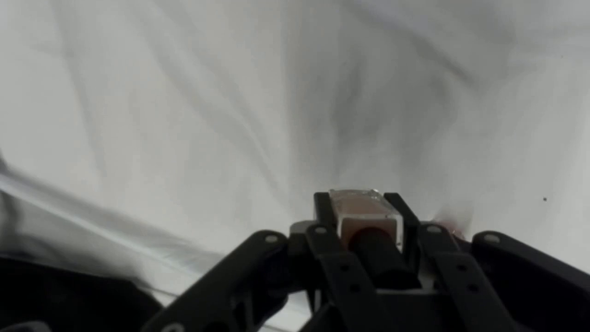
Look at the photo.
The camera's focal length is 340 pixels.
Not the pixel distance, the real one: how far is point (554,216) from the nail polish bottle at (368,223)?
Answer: 21.2 cm
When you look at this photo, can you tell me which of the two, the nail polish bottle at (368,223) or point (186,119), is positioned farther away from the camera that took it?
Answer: point (186,119)
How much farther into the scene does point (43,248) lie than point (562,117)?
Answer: 5.0 cm
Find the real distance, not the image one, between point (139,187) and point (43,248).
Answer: 10.8 cm
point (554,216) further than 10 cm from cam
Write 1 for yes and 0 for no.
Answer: 1
